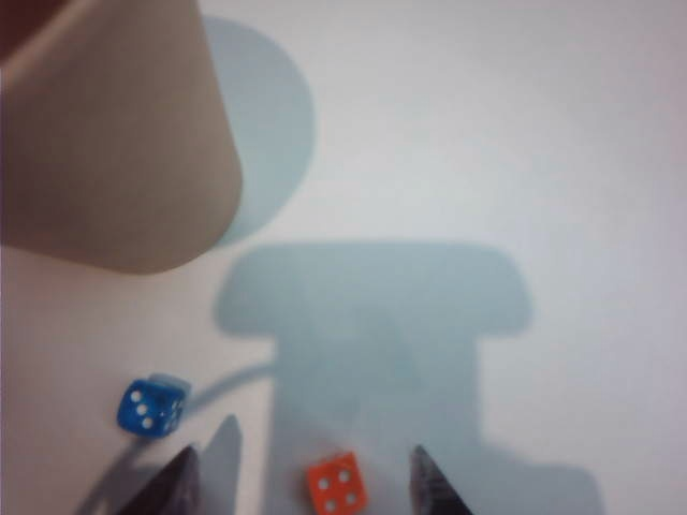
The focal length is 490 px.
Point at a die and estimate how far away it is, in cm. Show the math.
Location: (336, 485)
Opposite edges: (309, 496), (362, 479)
Size in pixels = sqrt((362 - 309)^2 + (496 - 479)^2) = 56 px
True size: about 1.3 cm
Distance = focal length * true size / size in pixels = 490 * 1.3 / 56 = 11.4 cm
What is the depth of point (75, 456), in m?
0.127
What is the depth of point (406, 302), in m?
0.136
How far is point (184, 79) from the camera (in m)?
0.076
